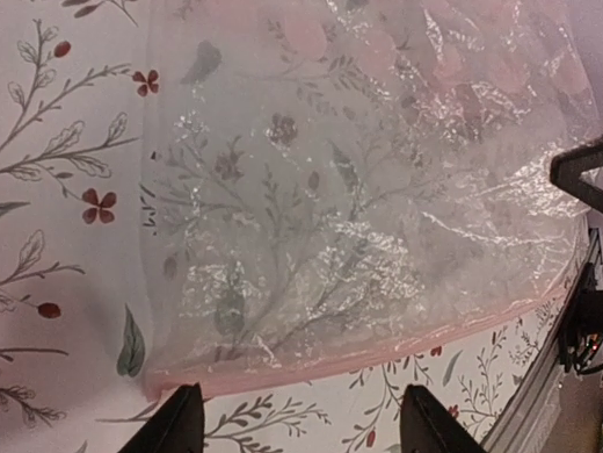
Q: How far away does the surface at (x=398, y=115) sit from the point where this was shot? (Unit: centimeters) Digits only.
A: 24.0
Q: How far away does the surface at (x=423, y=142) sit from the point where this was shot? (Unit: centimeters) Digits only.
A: 25.4
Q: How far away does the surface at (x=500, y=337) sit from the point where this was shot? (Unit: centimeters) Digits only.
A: 30.2
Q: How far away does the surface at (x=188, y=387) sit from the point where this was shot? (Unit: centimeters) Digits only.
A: 9.0
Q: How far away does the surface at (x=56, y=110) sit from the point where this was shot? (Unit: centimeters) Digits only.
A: 12.4
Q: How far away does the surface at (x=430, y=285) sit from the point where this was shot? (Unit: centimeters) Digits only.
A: 24.4
